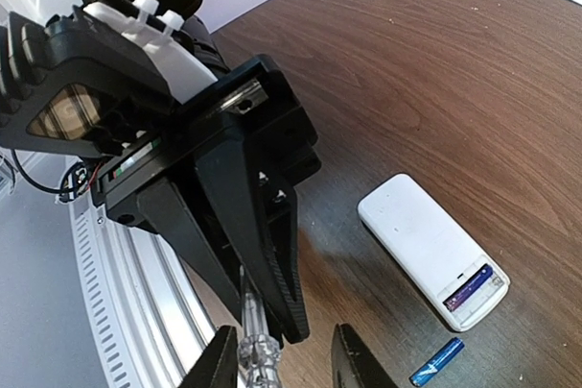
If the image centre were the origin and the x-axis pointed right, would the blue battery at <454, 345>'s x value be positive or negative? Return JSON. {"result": "positive"}
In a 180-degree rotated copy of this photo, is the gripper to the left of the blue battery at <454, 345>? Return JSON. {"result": "no"}
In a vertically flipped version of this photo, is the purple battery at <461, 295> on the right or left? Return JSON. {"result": "right"}
